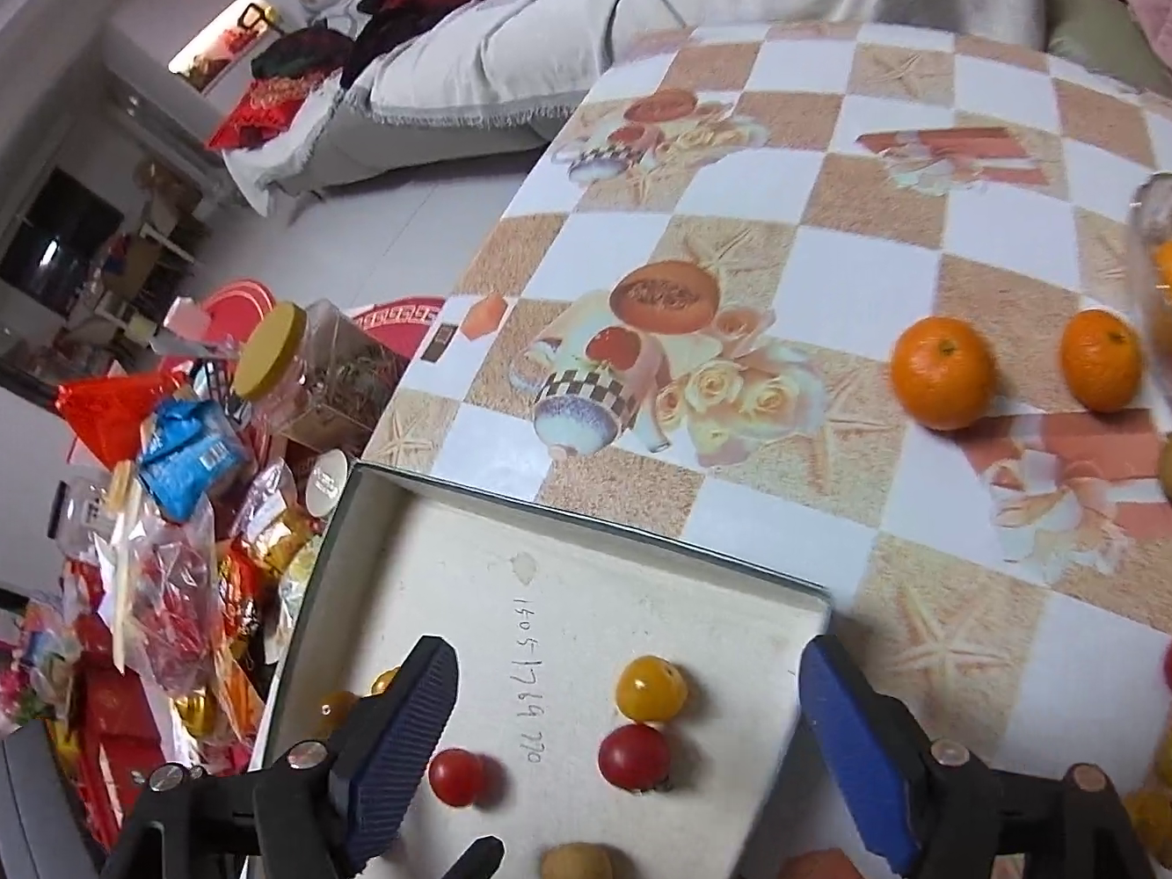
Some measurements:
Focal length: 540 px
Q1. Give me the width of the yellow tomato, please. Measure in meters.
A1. Roughly 0.023 meters.

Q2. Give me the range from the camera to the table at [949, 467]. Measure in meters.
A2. Roughly 0.164 meters.

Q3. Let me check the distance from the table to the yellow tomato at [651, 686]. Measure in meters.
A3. Roughly 0.125 meters.

